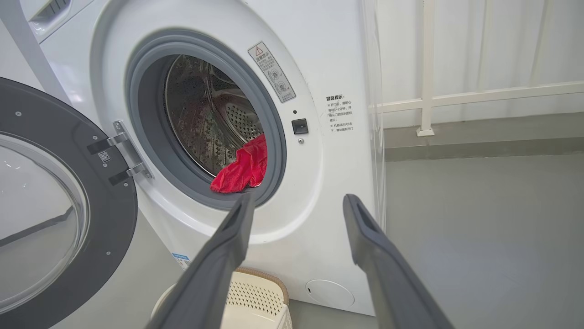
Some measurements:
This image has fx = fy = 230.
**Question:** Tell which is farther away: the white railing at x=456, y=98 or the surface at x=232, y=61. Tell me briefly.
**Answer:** The white railing at x=456, y=98.

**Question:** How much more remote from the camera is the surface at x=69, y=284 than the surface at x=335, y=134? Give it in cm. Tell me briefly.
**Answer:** Looks like 10.7cm.

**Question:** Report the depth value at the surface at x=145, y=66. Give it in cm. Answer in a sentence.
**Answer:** Its depth is about 35.2cm.

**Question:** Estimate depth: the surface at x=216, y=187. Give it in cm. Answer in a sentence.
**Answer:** I'd estimate 48.1cm.

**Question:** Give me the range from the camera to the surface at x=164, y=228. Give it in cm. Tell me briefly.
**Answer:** Close to 56.2cm.

